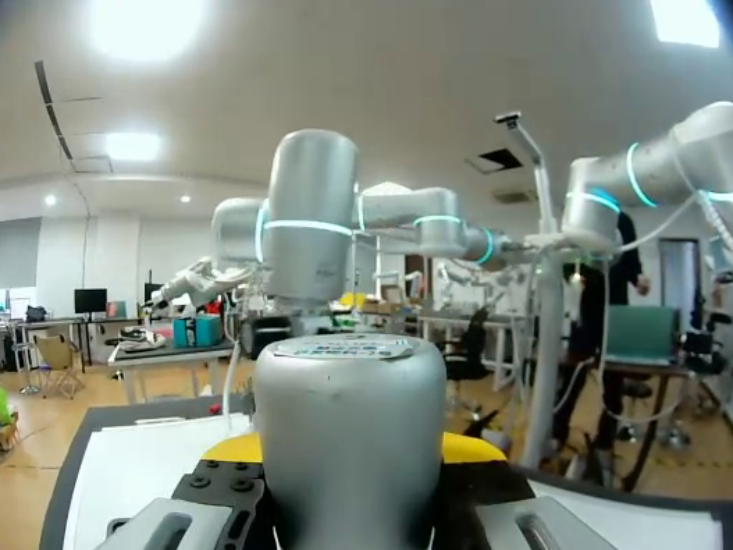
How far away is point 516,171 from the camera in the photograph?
130.54 inches

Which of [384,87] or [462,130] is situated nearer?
[384,87]

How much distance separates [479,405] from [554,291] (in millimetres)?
1812

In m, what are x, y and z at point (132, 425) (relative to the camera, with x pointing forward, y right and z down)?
(0.413, -0.495, 0.299)

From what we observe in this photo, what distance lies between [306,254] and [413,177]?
3884mm

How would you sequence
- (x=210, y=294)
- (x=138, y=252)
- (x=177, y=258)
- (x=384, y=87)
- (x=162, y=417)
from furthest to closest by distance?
(x=177, y=258), (x=138, y=252), (x=384, y=87), (x=210, y=294), (x=162, y=417)

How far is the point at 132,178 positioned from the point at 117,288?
6.153 ft

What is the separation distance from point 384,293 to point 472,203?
7.023 feet

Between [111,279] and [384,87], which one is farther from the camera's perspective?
[111,279]

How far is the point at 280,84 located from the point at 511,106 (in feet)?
6.25

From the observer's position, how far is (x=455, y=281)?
12.773 ft

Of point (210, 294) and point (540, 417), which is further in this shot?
point (210, 294)

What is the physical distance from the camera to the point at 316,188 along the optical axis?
29.0cm

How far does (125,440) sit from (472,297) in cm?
428.8

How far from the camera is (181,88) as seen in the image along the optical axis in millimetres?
1665

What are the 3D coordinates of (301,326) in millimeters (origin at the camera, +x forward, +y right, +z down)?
(296, -67, 53)

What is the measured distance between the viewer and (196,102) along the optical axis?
6.253ft

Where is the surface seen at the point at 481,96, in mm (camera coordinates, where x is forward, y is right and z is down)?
(1994, 951, -1507)

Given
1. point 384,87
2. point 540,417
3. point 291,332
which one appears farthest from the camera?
point 384,87

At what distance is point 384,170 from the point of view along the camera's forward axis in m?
3.68

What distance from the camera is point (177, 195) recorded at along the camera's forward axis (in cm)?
359.7

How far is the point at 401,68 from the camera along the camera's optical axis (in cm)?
178.6

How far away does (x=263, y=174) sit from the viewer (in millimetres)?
3664
